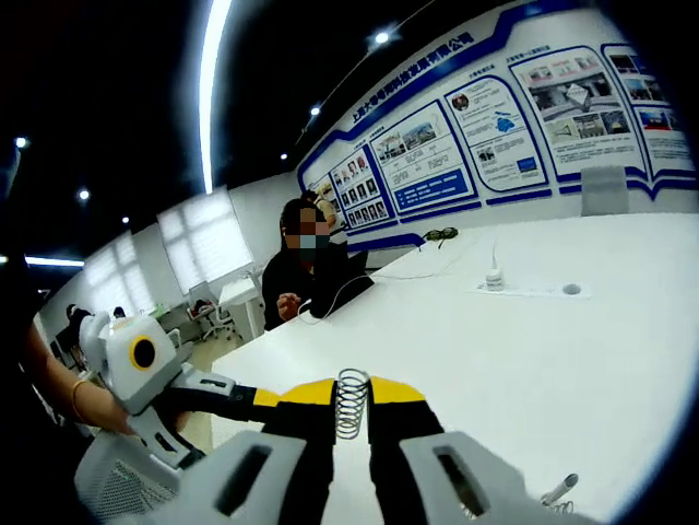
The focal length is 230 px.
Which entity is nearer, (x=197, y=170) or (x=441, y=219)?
(x=441, y=219)

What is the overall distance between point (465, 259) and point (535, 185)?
5.265 ft

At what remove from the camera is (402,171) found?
255.1 cm

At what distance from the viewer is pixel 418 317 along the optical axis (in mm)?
448

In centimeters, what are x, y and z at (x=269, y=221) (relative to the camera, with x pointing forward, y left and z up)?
(455.1, 178.5, 103.2)

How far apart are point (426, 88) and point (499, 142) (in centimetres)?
94.5

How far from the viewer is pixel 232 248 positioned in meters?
4.157

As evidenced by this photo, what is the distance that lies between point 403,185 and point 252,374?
2688mm

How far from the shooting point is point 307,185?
177.18 inches

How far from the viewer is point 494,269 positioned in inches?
16.10

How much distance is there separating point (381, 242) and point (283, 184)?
8.994 ft

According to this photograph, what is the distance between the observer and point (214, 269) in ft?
13.053

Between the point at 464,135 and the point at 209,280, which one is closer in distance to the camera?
the point at 464,135

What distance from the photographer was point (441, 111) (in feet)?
5.765

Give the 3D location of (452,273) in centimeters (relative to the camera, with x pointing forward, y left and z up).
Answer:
(59.4, -27.3, -1.0)

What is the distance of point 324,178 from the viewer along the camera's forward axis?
3.896m

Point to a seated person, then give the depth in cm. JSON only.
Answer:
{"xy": [301, 275], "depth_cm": 84.1}
